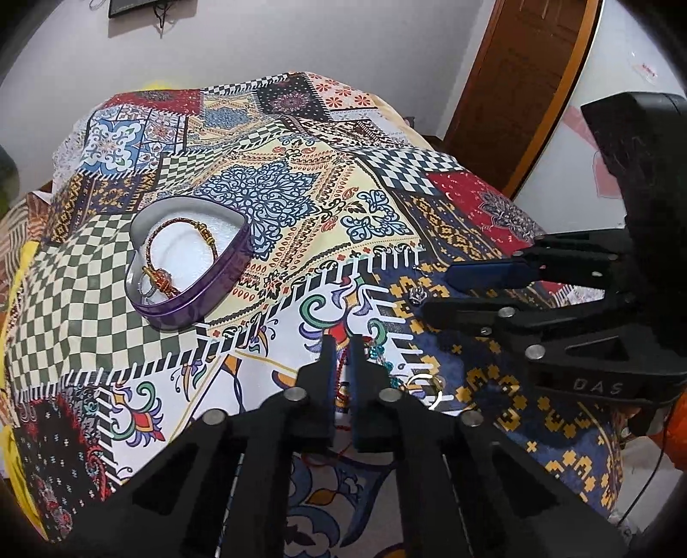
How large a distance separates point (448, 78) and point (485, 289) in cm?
216.8

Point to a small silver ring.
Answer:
(417, 294)

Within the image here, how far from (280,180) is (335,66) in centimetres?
140.4

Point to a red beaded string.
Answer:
(342,362)

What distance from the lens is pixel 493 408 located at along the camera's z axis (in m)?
0.11

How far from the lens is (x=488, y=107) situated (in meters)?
1.42

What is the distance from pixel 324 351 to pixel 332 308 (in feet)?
0.12

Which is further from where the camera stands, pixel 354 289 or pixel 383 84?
pixel 383 84

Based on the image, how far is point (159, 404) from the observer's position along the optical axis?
11.8 centimetres

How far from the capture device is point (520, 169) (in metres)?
0.96

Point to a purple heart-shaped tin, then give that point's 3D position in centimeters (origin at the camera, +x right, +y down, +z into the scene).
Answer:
(189, 301), at (-9.6, 1.5, 14.3)

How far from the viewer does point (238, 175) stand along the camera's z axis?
0.809 ft

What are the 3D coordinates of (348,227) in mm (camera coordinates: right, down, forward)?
(3, -34, 180)

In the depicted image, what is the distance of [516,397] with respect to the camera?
0.11 metres

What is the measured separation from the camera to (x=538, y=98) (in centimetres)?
105.2

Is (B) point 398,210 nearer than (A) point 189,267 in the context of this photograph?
No

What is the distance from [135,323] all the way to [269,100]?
1.976 ft

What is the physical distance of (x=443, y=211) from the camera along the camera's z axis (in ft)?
0.81

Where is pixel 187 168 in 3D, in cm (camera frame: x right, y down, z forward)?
(-23.0, -16.0, 31.4)

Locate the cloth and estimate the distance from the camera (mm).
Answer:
(301,206), 216 mm

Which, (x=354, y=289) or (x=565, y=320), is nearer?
(x=565, y=320)

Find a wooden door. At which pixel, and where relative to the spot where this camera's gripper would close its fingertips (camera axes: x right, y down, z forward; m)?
(515, 86), offset (1.167, -1.334, 1.024)
